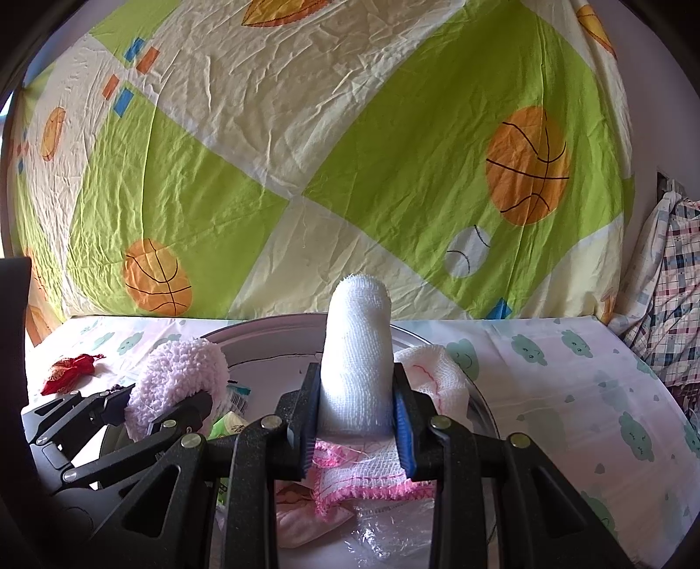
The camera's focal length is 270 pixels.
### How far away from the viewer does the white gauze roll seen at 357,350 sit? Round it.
~10 centimeters

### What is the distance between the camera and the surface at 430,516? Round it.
~11 centimeters

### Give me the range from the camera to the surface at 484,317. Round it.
~36 centimeters

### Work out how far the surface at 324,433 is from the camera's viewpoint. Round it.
~9 centimeters

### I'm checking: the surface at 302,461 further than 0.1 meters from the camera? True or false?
false

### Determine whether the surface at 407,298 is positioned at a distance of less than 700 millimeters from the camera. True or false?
true

